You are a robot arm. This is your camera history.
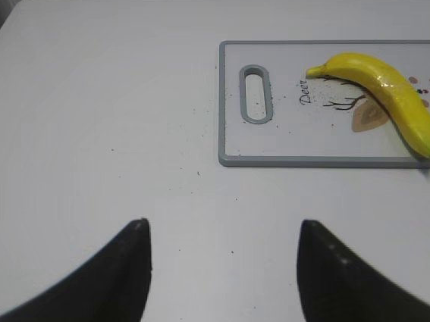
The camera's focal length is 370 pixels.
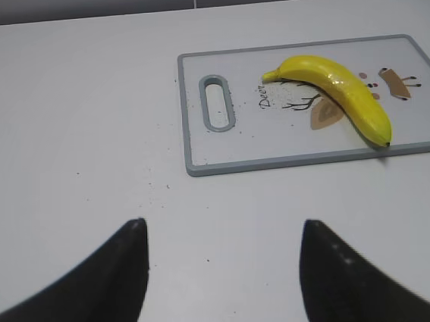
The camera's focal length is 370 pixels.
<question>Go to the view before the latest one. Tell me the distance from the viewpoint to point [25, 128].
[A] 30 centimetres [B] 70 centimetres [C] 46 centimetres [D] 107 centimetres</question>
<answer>[C] 46 centimetres</answer>
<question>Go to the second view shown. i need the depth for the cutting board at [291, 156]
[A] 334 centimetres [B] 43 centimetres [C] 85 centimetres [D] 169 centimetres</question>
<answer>[B] 43 centimetres</answer>
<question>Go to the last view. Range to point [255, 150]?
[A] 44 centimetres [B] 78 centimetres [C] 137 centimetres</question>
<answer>[A] 44 centimetres</answer>
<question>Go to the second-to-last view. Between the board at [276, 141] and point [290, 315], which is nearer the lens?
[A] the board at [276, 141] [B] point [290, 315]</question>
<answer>[B] point [290, 315]</answer>
